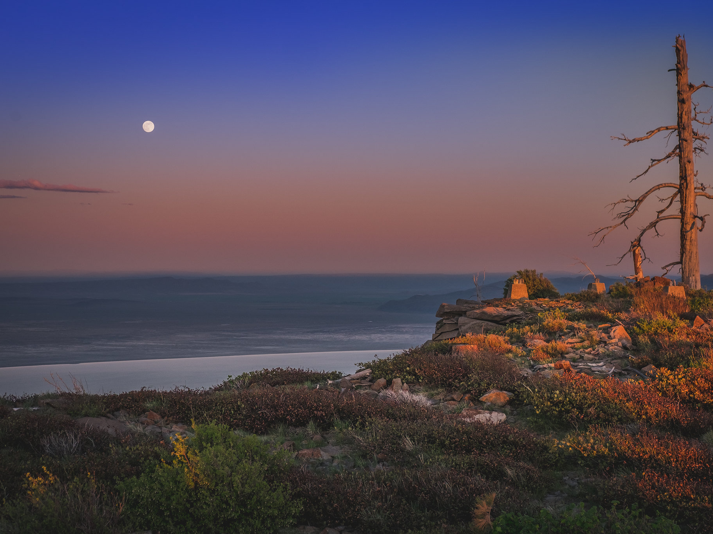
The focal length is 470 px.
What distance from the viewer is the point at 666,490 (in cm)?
360

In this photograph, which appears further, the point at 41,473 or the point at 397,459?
the point at 397,459

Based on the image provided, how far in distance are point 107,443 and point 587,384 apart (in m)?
6.05

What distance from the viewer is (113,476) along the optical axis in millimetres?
4106

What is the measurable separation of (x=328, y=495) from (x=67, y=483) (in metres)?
2.11

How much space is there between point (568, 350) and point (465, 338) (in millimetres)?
2274

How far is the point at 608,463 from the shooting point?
14.6ft

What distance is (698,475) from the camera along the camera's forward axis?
4019 mm

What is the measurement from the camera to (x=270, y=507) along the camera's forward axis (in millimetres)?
3568

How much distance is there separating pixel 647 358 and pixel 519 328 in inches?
173

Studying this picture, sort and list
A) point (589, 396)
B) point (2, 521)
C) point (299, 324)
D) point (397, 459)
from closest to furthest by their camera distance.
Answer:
point (2, 521)
point (397, 459)
point (589, 396)
point (299, 324)

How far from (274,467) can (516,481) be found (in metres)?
2.18

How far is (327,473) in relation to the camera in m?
4.66

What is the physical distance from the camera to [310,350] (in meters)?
18.7

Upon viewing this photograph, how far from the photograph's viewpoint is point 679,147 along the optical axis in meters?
17.3

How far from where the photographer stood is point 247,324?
29.0m

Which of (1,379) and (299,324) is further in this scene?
(299,324)

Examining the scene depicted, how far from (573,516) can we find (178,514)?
9.43 ft

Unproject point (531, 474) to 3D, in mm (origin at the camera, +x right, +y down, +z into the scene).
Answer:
(1621, 1925, 4245)

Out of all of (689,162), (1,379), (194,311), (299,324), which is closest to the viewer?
(1,379)

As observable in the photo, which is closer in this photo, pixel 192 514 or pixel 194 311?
pixel 192 514

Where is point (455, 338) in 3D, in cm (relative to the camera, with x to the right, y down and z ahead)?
(253, 183, 1174)

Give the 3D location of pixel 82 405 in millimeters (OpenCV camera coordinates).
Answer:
(-3817, 1939, 6629)
